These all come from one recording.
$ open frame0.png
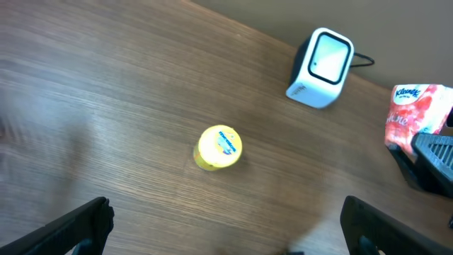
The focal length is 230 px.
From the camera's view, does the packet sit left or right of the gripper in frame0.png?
right
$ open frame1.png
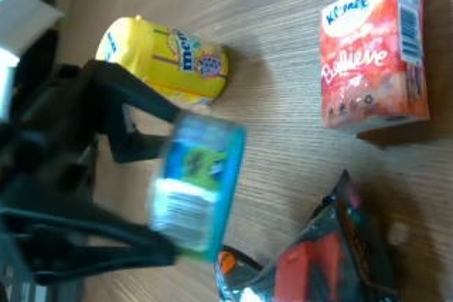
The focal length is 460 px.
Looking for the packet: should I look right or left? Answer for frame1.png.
right
